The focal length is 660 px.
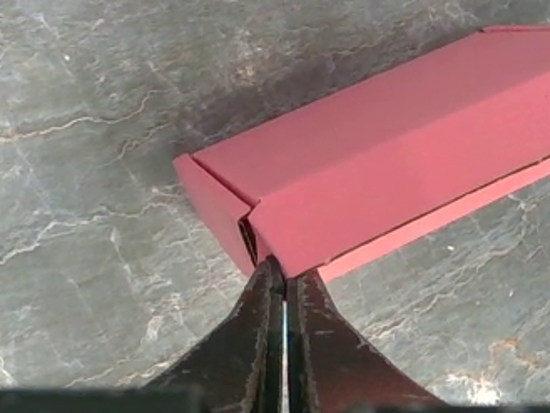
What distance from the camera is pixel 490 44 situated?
0.22 metres

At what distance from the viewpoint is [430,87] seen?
0.19 metres

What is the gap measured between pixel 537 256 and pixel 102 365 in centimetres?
18.1

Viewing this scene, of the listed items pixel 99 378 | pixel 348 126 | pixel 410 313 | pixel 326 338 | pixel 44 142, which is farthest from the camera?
pixel 410 313

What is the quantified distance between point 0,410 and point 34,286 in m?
0.19

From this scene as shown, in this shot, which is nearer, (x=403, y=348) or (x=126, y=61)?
(x=126, y=61)

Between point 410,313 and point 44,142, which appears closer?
point 44,142

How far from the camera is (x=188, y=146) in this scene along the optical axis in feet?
0.72

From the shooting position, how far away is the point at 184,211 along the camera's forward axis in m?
0.23

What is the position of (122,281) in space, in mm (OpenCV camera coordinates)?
(-52, 25, 225)

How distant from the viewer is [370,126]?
176 mm

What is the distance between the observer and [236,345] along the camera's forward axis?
98 millimetres

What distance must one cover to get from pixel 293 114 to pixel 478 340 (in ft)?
0.43

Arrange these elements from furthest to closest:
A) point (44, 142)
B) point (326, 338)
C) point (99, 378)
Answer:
1. point (99, 378)
2. point (44, 142)
3. point (326, 338)

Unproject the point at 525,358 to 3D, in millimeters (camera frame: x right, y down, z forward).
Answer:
(111, 67, 288)

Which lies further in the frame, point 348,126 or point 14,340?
point 14,340

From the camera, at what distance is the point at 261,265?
14.4cm

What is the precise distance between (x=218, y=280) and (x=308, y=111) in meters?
0.07

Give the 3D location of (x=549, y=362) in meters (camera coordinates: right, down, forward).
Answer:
(0.124, 0.070, 0.293)

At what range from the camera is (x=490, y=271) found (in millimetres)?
271

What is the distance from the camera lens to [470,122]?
15.9cm

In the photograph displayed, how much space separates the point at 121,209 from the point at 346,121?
82 mm

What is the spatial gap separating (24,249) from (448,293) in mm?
163
